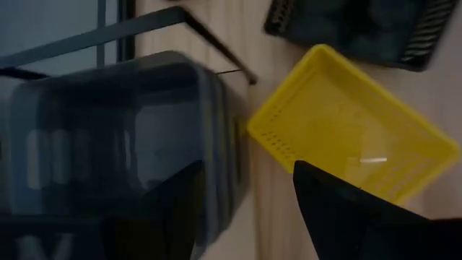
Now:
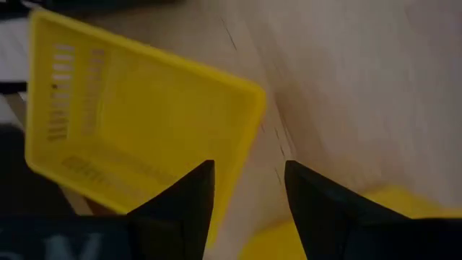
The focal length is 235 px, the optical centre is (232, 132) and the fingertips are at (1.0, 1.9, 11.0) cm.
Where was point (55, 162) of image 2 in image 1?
[260, 133]
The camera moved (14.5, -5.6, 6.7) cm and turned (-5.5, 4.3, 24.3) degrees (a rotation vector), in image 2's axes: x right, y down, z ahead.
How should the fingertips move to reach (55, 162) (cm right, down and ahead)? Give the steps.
Match in image 1: (260, 133)
Lens distortion: small
Without the rotation = (260, 133) rotated by (5.5, -4.3, -24.3) degrees = (236, 103)
Disparity in x = 236 - 55 = 181 px
Pixels from centre = 236 - 232 = 4 px
Depth = (focal length * move right - pixels from centre * move ahead) / disparity = (235 * 14.5 - 4 * 6.7) / 181 = (3407.5 - 26.8) / 181 = 3380.7 / 181 = 18.7 cm
Right of the camera ~ -14.4 cm
Down from the camera ~ 2.4 cm
Offset = (right, down, depth) - fingertips = (-14.4, 2.4, 18.7) - (1.0, 1.9, 11.0) = (-15.4, 0.5, 7.7) cm
Between the fingers? no
